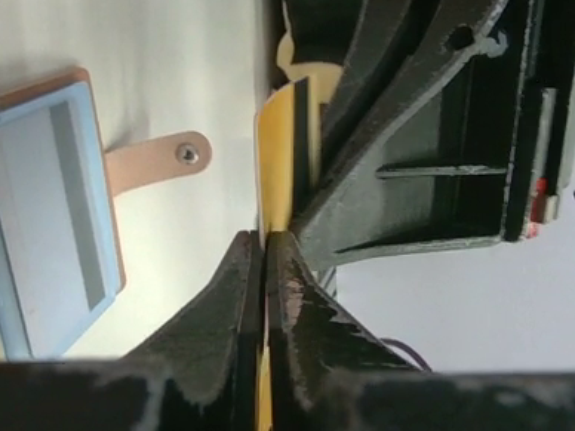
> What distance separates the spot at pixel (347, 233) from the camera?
0.177 m
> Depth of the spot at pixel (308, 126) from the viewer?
0.161 m
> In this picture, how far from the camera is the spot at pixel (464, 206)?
0.208 m
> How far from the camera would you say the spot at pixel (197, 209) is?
0.396 m
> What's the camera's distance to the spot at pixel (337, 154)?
0.173 m
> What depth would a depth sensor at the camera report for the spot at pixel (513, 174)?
0.200 m
